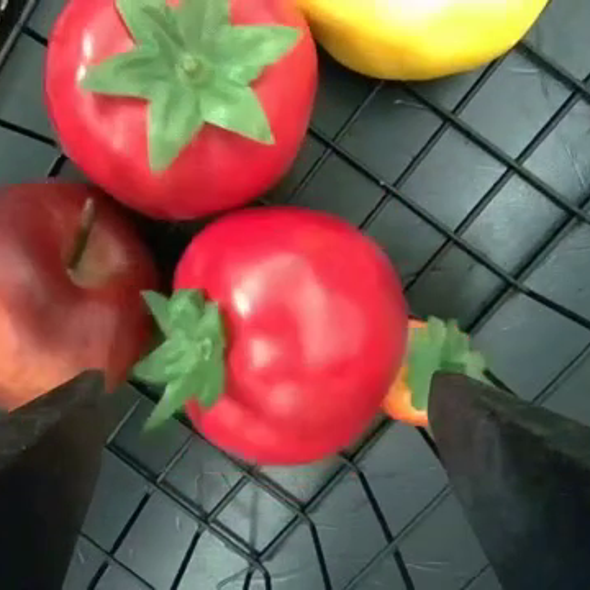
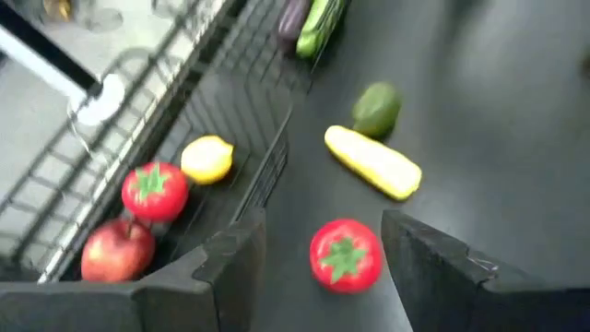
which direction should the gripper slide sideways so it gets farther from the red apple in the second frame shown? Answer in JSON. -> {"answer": "right"}
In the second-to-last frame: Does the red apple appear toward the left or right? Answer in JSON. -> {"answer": "left"}
